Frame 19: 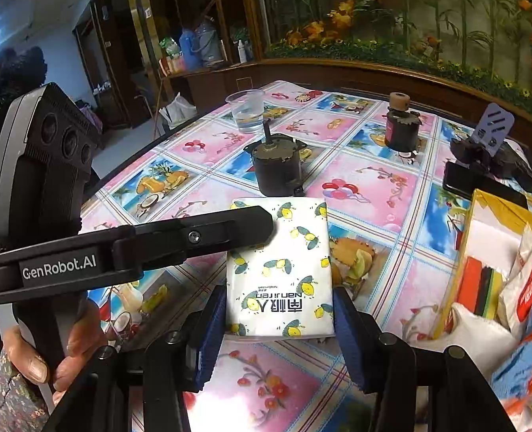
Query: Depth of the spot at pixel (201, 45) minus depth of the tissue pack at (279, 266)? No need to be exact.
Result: 51in
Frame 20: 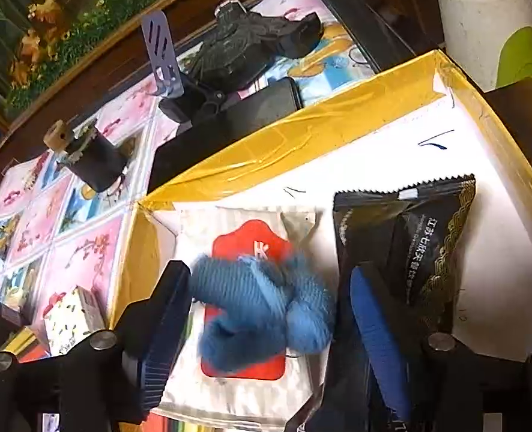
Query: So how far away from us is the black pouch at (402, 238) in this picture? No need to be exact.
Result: 6in
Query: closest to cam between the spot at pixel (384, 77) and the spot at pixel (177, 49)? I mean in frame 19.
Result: the spot at pixel (384, 77)
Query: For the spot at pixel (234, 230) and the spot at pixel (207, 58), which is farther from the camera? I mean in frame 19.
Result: the spot at pixel (207, 58)
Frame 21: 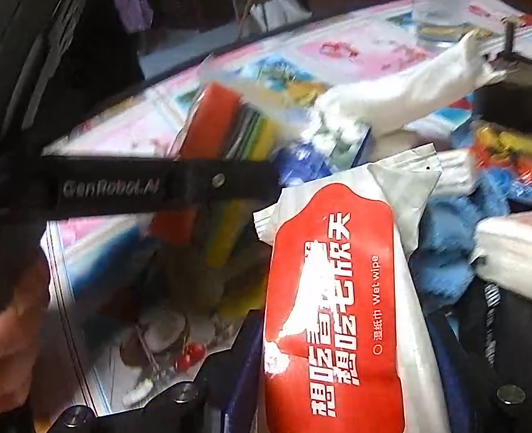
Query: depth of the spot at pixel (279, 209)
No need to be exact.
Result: 5in
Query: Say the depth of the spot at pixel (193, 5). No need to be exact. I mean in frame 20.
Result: 41in
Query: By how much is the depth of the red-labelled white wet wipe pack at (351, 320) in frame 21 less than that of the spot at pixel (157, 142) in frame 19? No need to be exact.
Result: 16in
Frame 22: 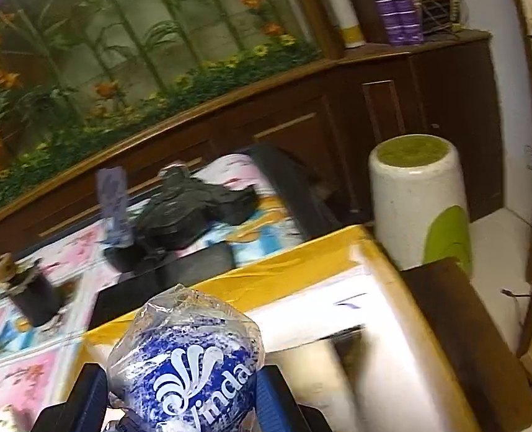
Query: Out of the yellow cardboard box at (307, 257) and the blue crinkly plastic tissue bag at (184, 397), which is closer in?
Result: the blue crinkly plastic tissue bag
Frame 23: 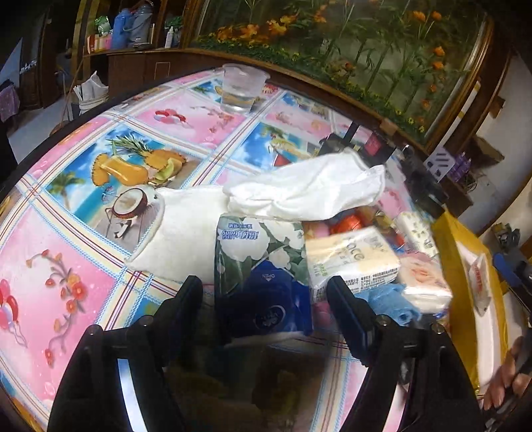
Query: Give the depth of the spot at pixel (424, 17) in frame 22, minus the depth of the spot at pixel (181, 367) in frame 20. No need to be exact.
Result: 38in
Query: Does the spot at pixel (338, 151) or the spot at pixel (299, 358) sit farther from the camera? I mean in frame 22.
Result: the spot at pixel (338, 151)
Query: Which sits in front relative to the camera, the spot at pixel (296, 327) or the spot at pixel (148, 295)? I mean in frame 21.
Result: the spot at pixel (296, 327)
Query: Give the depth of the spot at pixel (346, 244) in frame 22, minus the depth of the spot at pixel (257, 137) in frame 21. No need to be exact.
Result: 3in
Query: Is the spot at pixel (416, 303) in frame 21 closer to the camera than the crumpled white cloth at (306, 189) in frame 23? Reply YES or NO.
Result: YES
